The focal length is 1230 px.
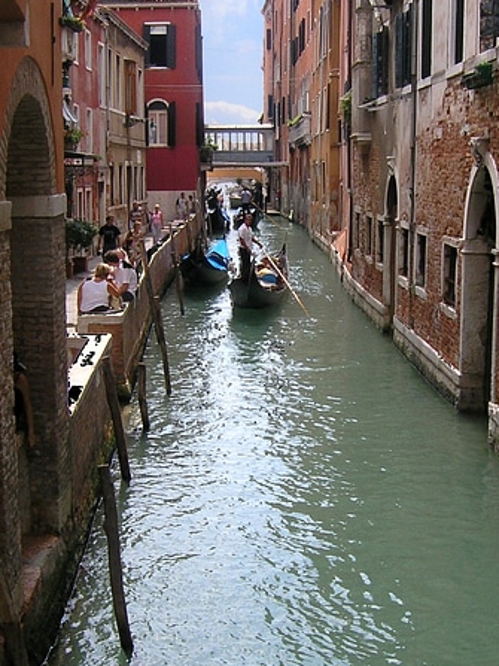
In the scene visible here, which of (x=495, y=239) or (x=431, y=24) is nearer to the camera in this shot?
(x=495, y=239)

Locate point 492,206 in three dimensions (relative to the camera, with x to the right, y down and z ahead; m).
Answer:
(2.49, -1.30, 12.61)

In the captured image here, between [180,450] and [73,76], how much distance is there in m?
12.1

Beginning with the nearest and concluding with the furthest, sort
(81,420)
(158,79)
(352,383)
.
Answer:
(81,420), (352,383), (158,79)

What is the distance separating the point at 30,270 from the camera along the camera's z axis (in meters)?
8.06

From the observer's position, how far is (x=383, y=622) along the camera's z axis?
7.53 m

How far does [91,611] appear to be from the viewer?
7.95 meters

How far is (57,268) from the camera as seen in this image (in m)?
8.14

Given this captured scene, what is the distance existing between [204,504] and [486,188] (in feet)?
14.8

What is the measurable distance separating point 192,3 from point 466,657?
35.1 meters

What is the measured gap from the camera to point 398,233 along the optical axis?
18.2m

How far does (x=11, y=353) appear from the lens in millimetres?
6464

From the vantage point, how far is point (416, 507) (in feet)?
32.4

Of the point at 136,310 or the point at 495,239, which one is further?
the point at 136,310

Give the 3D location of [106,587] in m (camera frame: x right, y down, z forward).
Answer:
(-0.97, 1.74, 8.36)

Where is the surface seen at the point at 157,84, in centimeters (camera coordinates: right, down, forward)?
(-291, -787, 3955)

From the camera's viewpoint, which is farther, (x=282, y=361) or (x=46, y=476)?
(x=282, y=361)

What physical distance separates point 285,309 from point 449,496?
1347 centimetres

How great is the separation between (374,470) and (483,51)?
4154 mm

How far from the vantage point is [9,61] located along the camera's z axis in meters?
6.66

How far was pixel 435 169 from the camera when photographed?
14.9 meters

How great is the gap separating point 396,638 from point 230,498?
324cm

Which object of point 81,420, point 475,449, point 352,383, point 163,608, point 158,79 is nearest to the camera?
point 163,608
